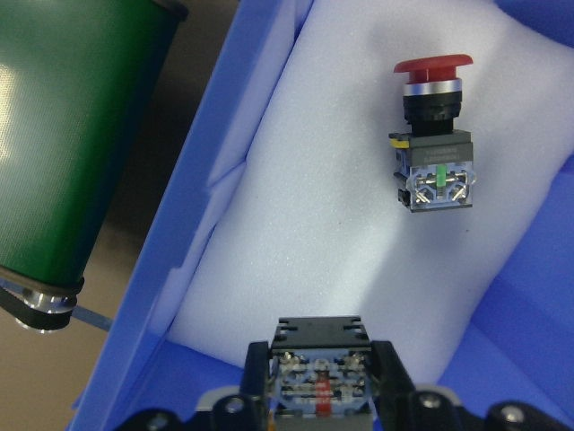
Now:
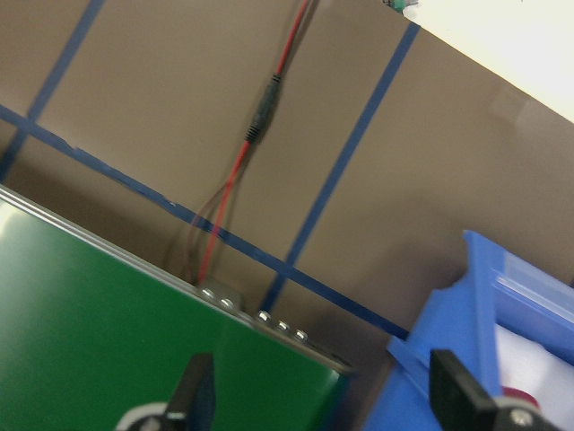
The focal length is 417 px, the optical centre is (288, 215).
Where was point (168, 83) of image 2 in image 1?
out of view
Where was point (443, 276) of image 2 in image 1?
out of view
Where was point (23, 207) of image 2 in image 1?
out of view
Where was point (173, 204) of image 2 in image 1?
out of view
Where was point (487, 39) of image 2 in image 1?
out of view
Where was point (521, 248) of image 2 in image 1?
out of view
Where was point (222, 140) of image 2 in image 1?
out of view
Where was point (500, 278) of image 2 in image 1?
out of view
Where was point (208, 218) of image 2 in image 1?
out of view
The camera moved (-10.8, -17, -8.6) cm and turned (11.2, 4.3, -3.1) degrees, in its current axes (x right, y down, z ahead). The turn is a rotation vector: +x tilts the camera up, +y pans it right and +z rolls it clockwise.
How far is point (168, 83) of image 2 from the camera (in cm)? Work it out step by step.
Match in image 1: out of view, so can't triangulate
Depth by eye ~ 34.4 cm
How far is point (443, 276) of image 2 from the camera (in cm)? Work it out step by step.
Match in image 1: out of view, so can't triangulate
Depth by eye ~ 36.4 cm
